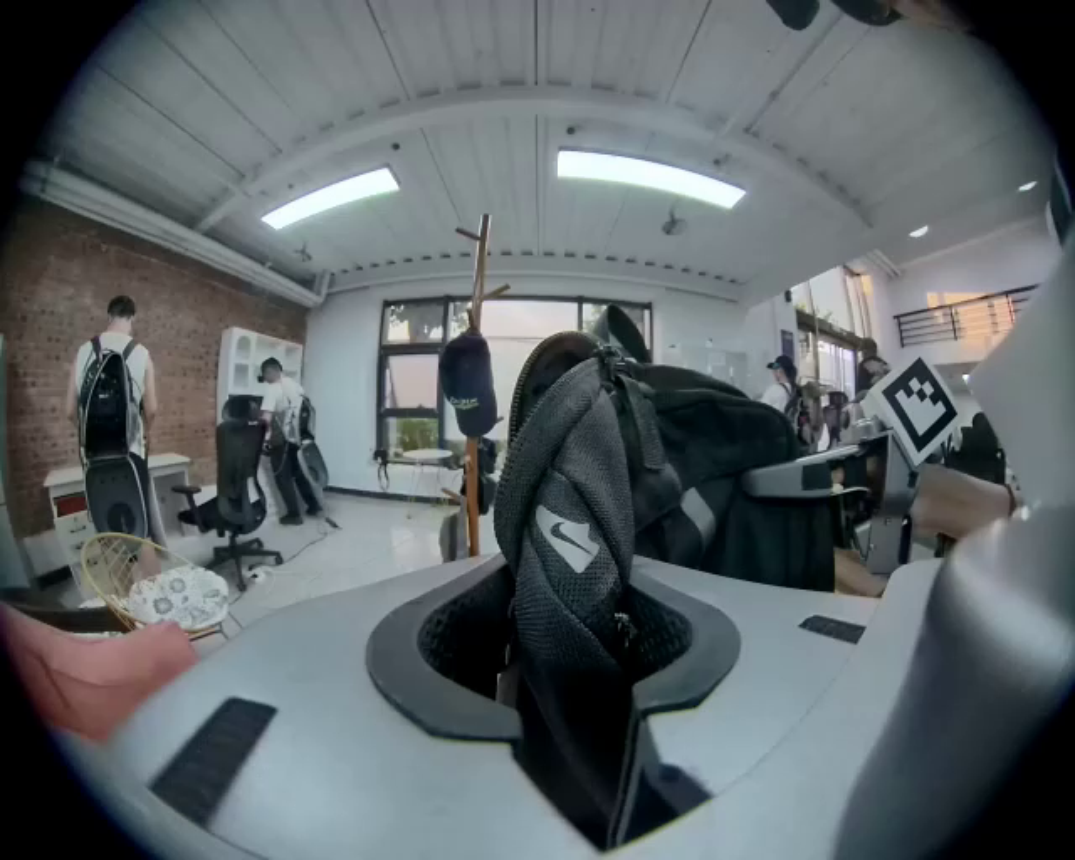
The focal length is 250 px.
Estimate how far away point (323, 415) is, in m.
2.741
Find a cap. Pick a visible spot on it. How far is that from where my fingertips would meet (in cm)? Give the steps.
Where the fingertips would meet: at (561, 546), depth ~ 11.0 cm
Cap: at (464, 360), depth ~ 61.9 cm
Forward = object depth - fingertip depth = 61.9 - 11.0 = 50.9 cm
Right of the fingertips ~ -21.0 cm
Down from the fingertips ~ -23.1 cm
Total distance = sqrt(forward**2 + right**2 + down**2) = sqrt(50.9**2 + (-21.0)**2 + (-23.1)**2) = 59.7 cm
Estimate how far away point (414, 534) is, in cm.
199.8
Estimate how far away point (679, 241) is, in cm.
202.1
